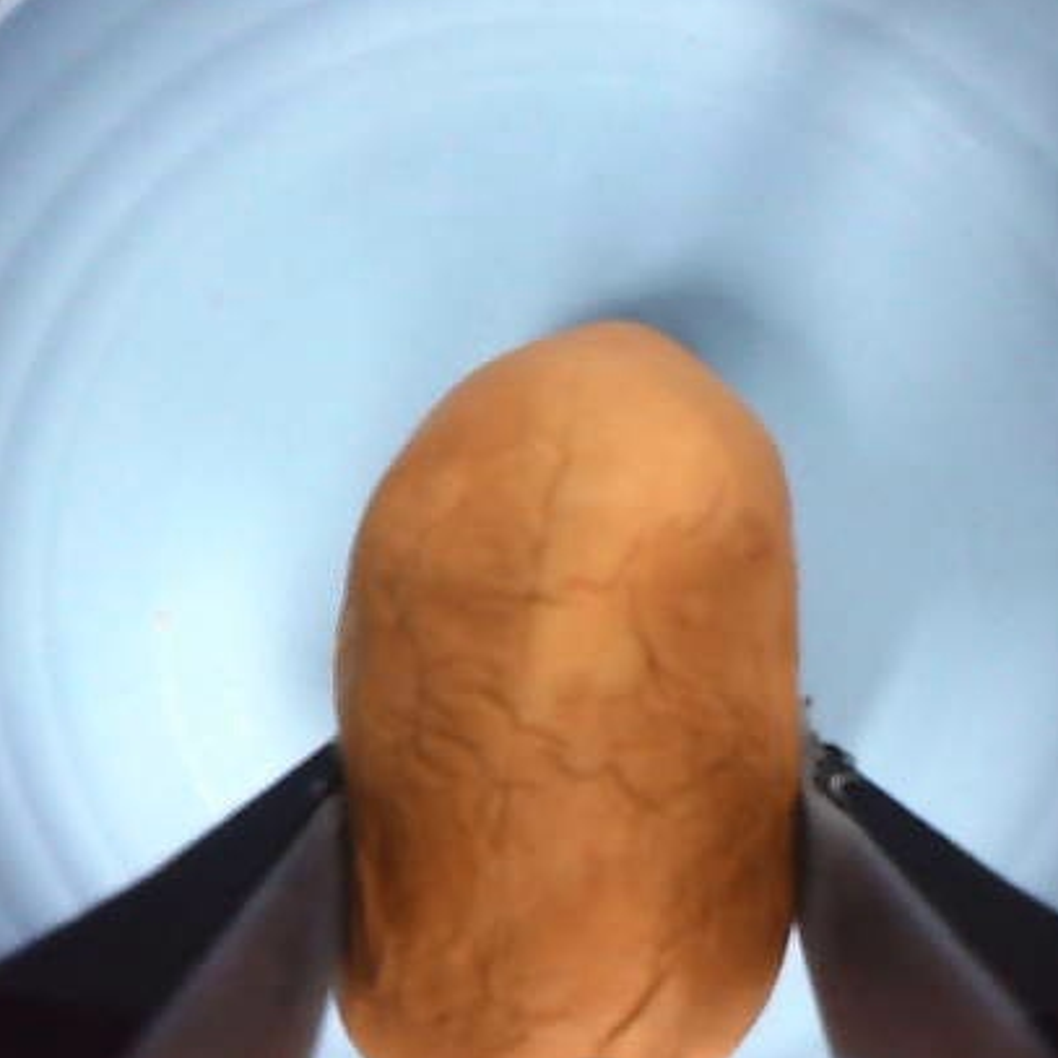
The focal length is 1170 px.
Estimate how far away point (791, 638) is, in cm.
12.3
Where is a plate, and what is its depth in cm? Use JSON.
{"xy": [240, 183], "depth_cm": 15.7}
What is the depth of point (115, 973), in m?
0.08
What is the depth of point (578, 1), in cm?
15.1
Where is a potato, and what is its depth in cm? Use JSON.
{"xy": [570, 627], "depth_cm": 10.7}
